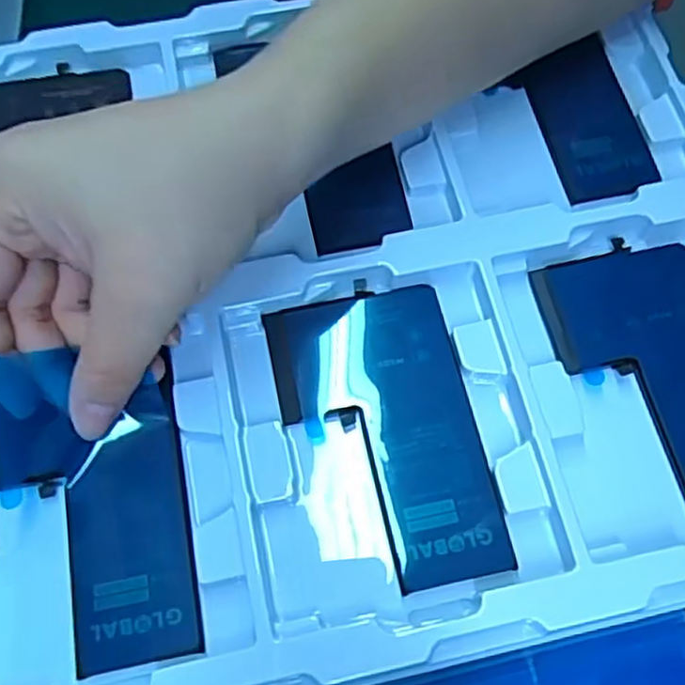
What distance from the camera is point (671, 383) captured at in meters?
0.26

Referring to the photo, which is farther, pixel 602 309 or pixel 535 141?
pixel 535 141

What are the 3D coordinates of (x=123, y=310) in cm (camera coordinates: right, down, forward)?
(-6.5, -0.9, 22.2)

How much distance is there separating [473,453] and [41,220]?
0.503ft

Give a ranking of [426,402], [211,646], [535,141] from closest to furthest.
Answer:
[211,646] < [426,402] < [535,141]

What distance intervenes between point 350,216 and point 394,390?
2.84 inches

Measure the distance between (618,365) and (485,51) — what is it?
127mm

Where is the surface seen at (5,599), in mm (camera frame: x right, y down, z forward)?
(-109, 84, 237)

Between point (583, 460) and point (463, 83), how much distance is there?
0.481 ft

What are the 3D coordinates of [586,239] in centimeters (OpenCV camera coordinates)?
(9.5, -3.9, 28.2)

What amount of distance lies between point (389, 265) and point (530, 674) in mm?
153

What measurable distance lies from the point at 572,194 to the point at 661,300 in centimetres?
5.7

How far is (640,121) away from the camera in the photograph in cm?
30.9

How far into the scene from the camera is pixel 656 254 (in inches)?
11.09

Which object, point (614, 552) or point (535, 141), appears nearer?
point (614, 552)

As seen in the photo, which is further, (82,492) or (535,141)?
(535,141)

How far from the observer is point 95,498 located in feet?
0.81

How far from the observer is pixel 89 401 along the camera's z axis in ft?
0.78

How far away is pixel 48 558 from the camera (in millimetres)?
242

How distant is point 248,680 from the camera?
21.4cm

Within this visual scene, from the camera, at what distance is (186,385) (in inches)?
10.35

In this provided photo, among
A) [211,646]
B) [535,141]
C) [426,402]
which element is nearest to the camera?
[211,646]

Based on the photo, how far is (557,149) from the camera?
304 mm
